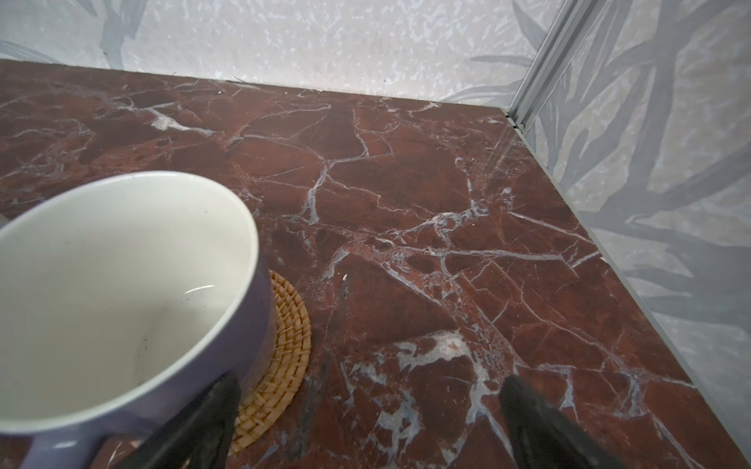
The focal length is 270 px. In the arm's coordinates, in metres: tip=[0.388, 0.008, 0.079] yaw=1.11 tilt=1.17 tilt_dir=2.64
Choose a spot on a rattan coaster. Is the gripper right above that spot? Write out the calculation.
Rattan coaster: at (284, 345)
Where the gripper would land: (348, 419)
Error right in the picture ~ -0.041 m
Error up in the picture ~ 0.035 m
Picture right, in the arm's axes = (cos(yaw), sin(yaw)) = (cos(1.11), sin(1.11)) = (0.445, 0.896)
Picture up, in the arm's axes = (-sin(yaw), cos(yaw)) = (-0.896, 0.445)
Move = error right * picture right + error up * picture up = -0.041 * (0.445, 0.896) + 0.035 * (-0.896, 0.445) = (-0.050, -0.021) m
New position = tip + move = (0.388, 0.008) + (-0.050, -0.021) = (0.338, -0.013) m
Length of the move = sqrt((-0.050)**2 + (-0.021)**2) = 0.054 m
Lined up (within 0.02 m)? 0.054 >= 0.02, so no
